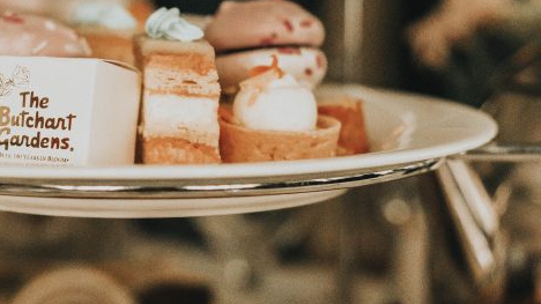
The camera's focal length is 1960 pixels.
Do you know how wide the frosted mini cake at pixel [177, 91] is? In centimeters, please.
Approx. 2.4 centimeters
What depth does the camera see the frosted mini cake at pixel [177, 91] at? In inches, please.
Approx. 24.1 inches
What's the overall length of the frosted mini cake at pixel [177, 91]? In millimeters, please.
Approx. 48 millimeters
